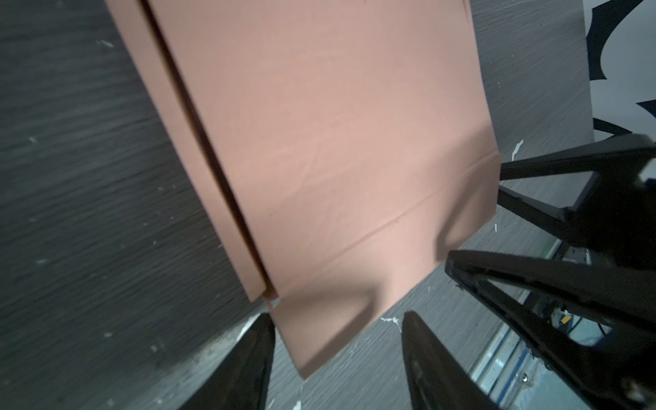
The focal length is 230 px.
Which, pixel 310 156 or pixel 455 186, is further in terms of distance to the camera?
pixel 455 186

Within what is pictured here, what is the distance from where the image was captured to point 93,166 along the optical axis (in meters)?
0.086

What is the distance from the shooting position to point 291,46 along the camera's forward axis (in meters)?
0.078

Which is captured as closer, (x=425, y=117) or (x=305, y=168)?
(x=305, y=168)

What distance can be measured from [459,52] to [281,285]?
13.6 cm

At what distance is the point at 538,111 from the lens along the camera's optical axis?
0.283 m

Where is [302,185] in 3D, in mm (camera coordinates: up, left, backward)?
(3, 12, -81)

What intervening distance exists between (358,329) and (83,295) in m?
0.107

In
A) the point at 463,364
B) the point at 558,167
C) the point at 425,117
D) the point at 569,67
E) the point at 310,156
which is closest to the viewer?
the point at 310,156

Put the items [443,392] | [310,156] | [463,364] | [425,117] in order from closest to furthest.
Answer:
[443,392]
[310,156]
[425,117]
[463,364]

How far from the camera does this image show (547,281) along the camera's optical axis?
8.7 cm

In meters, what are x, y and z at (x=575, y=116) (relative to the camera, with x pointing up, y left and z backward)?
(0.113, -0.367, -0.352)

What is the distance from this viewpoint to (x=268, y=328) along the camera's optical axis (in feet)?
0.291

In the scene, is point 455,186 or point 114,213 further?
point 455,186

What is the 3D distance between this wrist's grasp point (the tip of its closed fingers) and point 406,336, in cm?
2.9

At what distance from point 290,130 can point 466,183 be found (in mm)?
101

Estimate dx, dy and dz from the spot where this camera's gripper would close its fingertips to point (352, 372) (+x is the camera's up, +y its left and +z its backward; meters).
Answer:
(-0.058, -0.011, -0.057)

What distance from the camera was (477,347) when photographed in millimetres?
230

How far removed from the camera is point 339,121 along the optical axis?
87 mm

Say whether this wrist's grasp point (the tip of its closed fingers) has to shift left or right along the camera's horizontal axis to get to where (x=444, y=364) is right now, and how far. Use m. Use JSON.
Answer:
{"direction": "right", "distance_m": 0.032}

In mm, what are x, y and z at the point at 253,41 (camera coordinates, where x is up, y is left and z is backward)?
(45, 26, -72)

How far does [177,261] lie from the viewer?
3.95 inches

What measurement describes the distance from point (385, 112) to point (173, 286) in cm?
11.6

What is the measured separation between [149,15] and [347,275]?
98mm

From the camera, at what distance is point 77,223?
0.085 meters

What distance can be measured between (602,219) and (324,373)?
18.6 centimetres

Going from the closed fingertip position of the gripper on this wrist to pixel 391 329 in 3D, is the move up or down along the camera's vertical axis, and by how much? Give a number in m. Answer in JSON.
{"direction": "down", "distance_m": 0.041}
